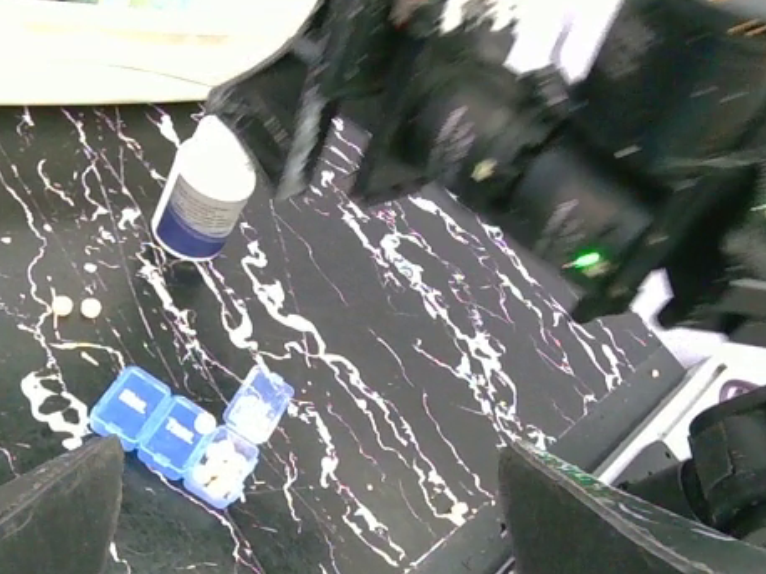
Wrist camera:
end effector lateral offset to the white pill bottle (centimeters): left 6.1
TCP to the blue pill box at pixel (131, 407) along tool axis (centimeters): 12.1
axial distance tip to the white pill bottle (centimeters): 25.1
